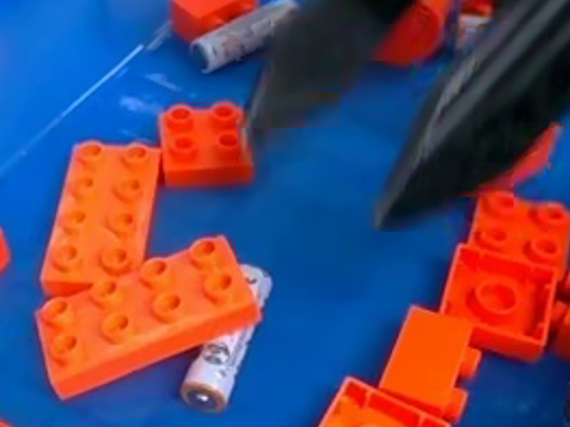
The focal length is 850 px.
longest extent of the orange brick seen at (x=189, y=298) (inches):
2.3
